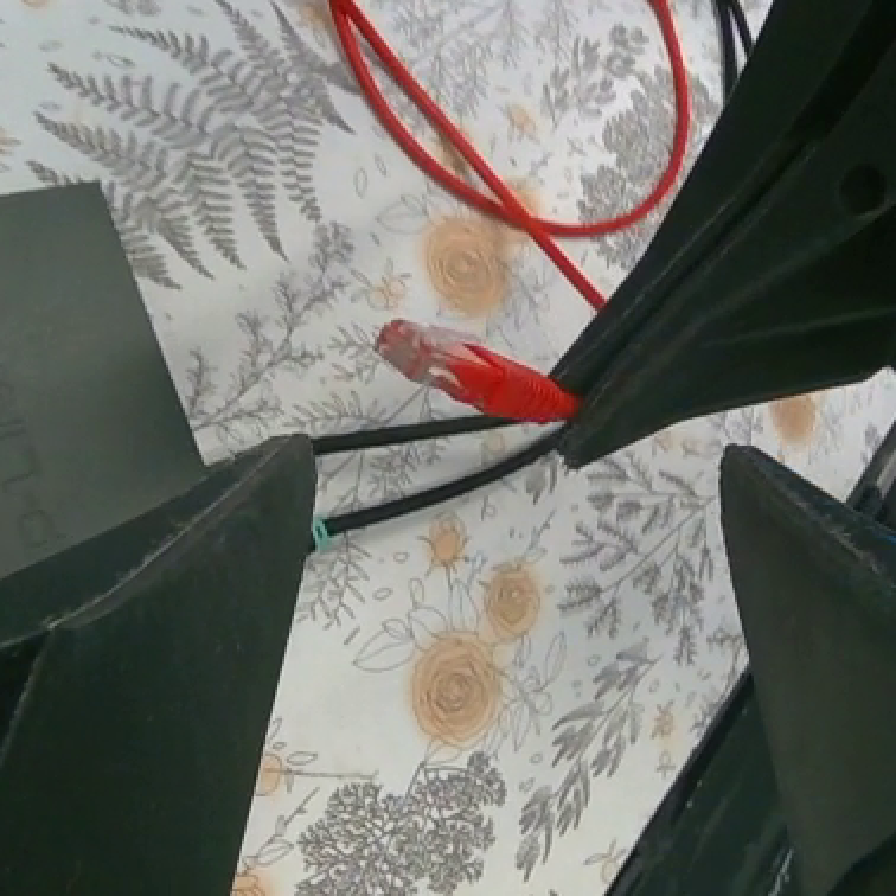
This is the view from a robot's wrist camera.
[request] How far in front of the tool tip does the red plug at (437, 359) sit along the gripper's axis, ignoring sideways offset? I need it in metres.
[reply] 0.022 m
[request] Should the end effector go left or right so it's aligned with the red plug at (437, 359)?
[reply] left
